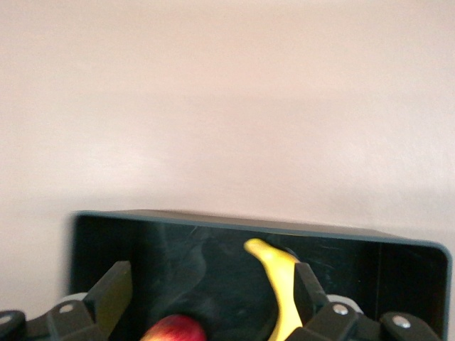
### What's the approach distance from the fingertips to the apple at column 173, row 329 in inches? Round it.
That'd be 5 in.

### Sideways, where's the box at column 113, row 237 compared to the fingertips in inches? Round it.
That's 5 in left.

### Distance between end-effector fingertips and the banana at column 279, row 280 in inches? Round it.
The banana at column 279, row 280 is 6 in away.

### i need the depth for the box at column 113, row 237
[inches] Round it.
I'd estimate 12 in.

